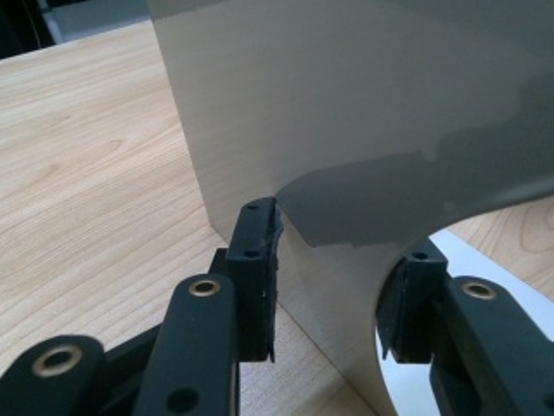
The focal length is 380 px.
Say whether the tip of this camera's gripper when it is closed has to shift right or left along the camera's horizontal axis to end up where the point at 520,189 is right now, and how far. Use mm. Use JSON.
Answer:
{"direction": "right", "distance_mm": 21}

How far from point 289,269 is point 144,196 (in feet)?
0.402

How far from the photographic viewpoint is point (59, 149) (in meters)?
0.253

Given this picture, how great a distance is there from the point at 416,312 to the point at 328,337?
0.150 feet

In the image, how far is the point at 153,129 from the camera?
26.4cm

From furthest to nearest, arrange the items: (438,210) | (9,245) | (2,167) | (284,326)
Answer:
(2,167) > (9,245) > (284,326) > (438,210)

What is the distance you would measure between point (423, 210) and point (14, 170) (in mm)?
261

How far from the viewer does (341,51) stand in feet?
0.211

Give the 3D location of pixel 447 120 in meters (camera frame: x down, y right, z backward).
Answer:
(-0.013, 0.025, -0.054)

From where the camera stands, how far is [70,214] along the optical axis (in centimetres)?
20.5

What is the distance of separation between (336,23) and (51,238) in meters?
0.187

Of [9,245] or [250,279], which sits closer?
[250,279]

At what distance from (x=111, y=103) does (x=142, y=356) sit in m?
0.277

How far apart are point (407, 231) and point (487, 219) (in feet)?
0.454

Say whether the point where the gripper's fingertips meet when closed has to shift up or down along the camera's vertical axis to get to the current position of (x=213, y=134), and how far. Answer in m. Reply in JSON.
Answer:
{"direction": "up", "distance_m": 0.034}

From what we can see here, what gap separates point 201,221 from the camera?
194 mm

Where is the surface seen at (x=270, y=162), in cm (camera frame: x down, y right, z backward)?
(-1.2, -0.2, -9.7)

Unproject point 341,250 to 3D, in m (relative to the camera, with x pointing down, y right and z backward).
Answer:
(0.010, 0.015, -0.087)

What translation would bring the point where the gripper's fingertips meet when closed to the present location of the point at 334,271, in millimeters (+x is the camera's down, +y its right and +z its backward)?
(8, 3, 21)

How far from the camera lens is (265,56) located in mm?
82

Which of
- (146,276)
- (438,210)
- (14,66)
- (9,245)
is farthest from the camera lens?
(14,66)

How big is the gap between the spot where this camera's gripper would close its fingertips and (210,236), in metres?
0.085

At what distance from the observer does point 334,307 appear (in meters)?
0.099

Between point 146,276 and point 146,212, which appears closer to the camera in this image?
point 146,276

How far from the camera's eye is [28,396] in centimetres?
4.9

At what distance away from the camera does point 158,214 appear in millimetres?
200

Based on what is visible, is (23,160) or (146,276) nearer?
(146,276)
